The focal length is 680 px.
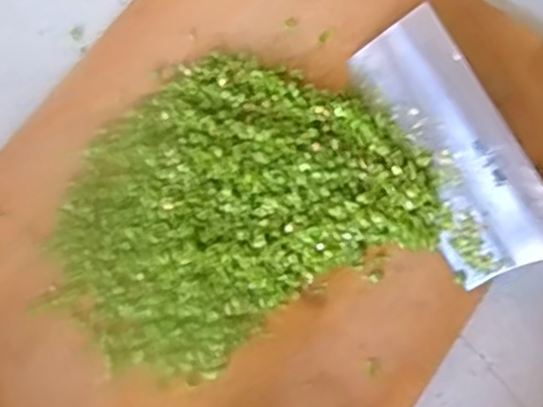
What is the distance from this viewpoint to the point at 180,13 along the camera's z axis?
531 mm

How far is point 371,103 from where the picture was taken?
20.07 inches

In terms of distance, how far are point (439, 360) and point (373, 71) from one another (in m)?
0.210

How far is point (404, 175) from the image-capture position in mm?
480

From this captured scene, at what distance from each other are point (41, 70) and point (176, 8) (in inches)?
4.91

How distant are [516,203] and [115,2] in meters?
0.353

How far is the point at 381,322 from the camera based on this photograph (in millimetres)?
476

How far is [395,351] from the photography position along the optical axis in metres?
0.473

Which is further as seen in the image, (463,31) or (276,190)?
(463,31)

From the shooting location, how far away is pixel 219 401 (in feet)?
1.502

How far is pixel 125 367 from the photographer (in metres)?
0.461

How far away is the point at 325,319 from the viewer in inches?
18.62

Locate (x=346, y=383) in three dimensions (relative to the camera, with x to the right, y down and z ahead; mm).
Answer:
(49, 120, 464)

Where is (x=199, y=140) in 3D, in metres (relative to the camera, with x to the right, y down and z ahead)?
(-0.053, -0.046, 0.487)

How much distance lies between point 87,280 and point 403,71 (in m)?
0.270

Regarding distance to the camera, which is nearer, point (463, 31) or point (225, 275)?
point (225, 275)

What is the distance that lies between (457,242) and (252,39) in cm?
21.8

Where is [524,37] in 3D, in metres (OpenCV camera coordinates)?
(0.192, -0.127, 0.525)

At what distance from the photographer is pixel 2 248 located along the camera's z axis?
0.483 m

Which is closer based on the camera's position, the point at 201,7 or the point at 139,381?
the point at 139,381
